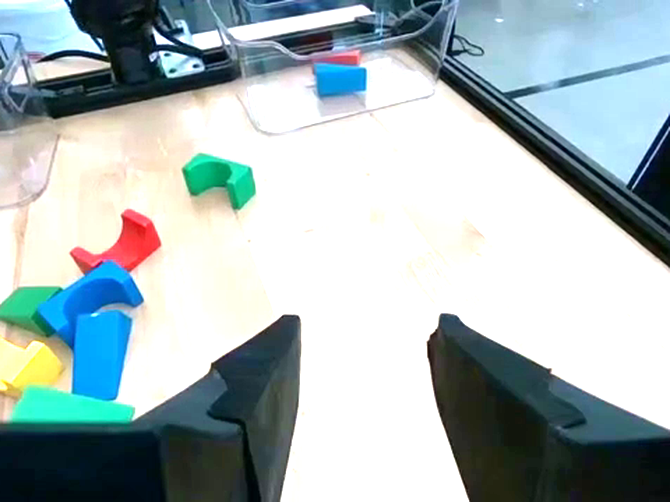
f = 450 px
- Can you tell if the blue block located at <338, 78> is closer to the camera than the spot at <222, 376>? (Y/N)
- N.
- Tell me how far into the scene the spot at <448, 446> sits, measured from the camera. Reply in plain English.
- I'd estimate 265mm.
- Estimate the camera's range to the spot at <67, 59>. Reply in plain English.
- Estimated at 648mm.
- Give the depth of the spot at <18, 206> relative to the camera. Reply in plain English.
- 432mm or so.
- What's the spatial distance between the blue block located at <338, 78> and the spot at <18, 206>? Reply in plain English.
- Approximately 345mm.
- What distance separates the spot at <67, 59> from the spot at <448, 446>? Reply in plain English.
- ~713mm
